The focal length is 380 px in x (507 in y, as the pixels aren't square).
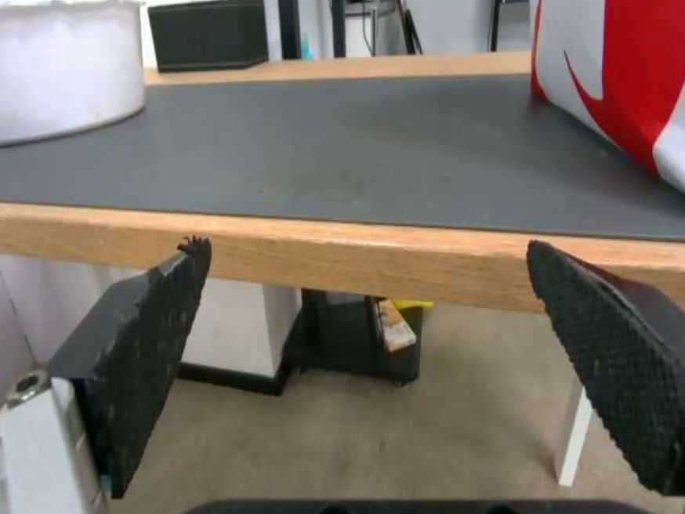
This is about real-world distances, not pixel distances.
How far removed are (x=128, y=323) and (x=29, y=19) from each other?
38.2 cm

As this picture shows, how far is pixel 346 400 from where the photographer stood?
3.834ft

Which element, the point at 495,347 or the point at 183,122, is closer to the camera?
the point at 183,122

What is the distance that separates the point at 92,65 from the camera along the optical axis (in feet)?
1.217

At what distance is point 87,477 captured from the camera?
6.5cm

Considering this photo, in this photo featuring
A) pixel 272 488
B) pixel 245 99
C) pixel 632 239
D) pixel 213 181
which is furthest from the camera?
pixel 272 488

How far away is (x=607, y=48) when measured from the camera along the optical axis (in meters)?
0.225

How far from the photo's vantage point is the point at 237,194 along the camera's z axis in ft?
0.927

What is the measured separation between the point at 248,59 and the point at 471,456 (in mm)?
903

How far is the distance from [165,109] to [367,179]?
1.121ft

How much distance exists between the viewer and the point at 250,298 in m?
1.099

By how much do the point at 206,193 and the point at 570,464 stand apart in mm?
997

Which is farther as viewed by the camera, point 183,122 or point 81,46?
point 183,122

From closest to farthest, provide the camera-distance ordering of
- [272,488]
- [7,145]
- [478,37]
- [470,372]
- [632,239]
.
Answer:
1. [632,239]
2. [7,145]
3. [272,488]
4. [470,372]
5. [478,37]

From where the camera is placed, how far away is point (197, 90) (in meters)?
0.581

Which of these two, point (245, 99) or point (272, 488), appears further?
point (272, 488)

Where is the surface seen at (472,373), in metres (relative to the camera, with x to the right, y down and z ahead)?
(0.415, 0.279, 1.222)

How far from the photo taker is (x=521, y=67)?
0.562 m

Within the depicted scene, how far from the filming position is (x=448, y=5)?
2619mm

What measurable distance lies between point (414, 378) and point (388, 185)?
0.940 metres

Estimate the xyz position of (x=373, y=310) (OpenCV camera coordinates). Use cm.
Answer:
(10.7, 14.2, 134.4)

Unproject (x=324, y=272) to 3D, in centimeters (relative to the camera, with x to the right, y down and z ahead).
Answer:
(-1.2, 0.7, 24.6)

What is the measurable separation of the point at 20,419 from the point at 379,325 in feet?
4.060
